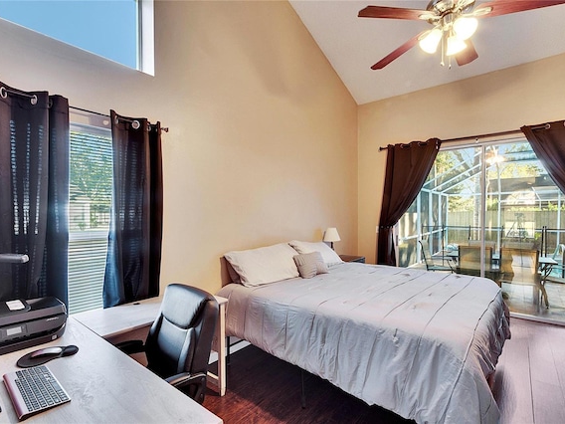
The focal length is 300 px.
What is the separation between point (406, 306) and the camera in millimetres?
2049

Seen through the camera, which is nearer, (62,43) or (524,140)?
(62,43)

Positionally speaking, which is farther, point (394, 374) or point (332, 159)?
point (332, 159)

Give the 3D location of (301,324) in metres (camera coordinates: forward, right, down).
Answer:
(2.10, 0.13, 0.79)

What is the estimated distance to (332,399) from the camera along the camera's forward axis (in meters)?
2.21

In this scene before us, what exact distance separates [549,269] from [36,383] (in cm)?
495

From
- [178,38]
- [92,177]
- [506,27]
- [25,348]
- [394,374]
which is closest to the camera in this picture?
[25,348]

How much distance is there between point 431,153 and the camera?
168 inches

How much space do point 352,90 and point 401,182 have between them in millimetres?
1673

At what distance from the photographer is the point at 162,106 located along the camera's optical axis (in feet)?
8.09

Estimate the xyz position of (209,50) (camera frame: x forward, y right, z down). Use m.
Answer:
(2.82, -0.69, -1.52)

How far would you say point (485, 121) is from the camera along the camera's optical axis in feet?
12.9

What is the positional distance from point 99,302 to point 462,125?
4.61 metres

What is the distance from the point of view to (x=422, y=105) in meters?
4.42

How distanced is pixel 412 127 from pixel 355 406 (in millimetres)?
3830

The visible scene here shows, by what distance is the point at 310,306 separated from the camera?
7.01ft

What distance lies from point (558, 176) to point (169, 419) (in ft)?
14.5

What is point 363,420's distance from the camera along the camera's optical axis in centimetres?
198

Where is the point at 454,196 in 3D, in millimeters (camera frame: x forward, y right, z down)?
(4315, 2451, -221)

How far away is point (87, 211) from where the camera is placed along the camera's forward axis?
6.88ft

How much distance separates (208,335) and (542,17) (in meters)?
4.45

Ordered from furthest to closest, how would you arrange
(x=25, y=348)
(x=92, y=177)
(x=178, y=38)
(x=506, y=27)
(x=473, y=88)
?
1. (x=473, y=88)
2. (x=506, y=27)
3. (x=178, y=38)
4. (x=92, y=177)
5. (x=25, y=348)

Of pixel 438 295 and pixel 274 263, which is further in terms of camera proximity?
pixel 274 263
